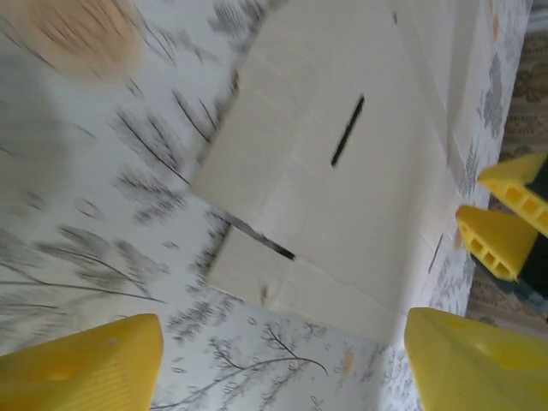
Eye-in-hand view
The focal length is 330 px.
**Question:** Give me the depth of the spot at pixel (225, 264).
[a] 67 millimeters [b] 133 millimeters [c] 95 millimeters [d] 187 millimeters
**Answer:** b

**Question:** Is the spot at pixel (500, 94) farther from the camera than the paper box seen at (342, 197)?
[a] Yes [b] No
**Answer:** a

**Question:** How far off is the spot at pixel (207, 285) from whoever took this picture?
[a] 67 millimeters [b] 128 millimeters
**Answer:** b

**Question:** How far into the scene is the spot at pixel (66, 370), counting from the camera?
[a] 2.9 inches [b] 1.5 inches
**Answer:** a

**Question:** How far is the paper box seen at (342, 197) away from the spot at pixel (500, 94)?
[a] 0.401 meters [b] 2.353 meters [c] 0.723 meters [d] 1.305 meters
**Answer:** a

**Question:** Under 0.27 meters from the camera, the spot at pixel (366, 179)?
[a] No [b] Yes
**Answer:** b

